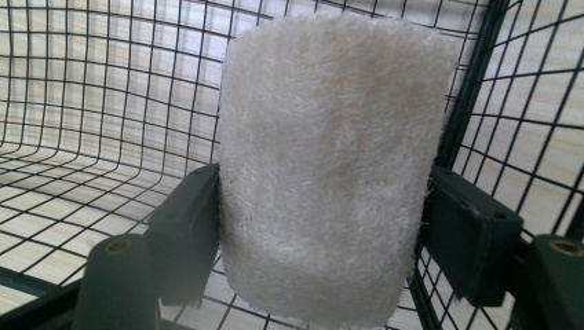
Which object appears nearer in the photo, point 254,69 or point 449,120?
point 254,69

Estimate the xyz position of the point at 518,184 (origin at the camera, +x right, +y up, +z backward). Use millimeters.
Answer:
(101, -9, -132)

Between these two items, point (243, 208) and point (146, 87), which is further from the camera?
point (146, 87)

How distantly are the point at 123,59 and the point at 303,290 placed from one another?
0.149m

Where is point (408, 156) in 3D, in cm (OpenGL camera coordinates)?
(2.6, 0.2, -6.6)

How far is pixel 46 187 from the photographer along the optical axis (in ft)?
0.598

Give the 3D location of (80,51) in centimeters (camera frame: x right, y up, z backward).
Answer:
(-11.3, 6.1, -15.9)

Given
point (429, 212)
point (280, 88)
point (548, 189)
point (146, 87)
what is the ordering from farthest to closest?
point (146, 87) → point (548, 189) → point (429, 212) → point (280, 88)

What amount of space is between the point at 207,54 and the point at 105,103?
0.066m

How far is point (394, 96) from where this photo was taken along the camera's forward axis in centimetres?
6.1

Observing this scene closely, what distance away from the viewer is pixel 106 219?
0.179m

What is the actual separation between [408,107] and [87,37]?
171mm

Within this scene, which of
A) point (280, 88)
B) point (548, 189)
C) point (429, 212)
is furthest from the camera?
point (548, 189)

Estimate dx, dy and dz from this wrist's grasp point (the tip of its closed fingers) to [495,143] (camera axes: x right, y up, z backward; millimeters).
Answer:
(81, 16, -18)

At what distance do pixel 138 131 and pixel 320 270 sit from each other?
13.4cm

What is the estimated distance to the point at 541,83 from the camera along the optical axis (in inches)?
4.84

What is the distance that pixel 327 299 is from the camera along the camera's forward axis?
0.245ft

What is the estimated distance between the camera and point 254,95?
65mm

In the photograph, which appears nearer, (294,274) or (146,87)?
(294,274)

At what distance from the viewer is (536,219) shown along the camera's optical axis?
0.134m

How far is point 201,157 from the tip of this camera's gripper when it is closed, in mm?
73

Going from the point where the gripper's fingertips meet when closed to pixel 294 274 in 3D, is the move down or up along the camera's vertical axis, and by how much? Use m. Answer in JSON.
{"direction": "down", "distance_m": 0.021}

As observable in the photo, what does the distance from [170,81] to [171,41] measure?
0.019 meters

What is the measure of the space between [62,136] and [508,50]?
230 mm

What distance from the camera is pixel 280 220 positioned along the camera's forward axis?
0.232 feet

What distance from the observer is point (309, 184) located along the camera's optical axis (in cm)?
6.6

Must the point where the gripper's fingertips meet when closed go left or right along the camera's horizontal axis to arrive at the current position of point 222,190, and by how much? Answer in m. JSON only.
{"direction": "left", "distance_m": 0.028}
